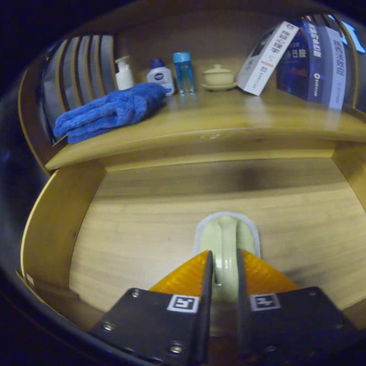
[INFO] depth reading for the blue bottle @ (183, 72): 309 mm
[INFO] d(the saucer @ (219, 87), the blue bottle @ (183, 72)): 100 mm
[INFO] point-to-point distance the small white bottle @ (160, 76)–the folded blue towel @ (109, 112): 235 mm
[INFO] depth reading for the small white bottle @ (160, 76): 330 mm
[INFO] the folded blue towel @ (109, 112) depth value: 194 mm
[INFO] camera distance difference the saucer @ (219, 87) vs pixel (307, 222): 138 mm
